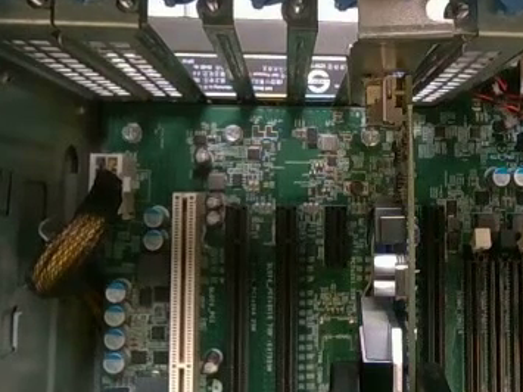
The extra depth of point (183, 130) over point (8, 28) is 10.7 centimeters.
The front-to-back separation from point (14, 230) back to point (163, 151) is 6.1 centimeters.
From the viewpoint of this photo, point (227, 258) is 24.6 centimeters away.
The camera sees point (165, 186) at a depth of 25.0 centimeters.
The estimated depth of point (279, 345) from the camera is 24.6 centimeters.
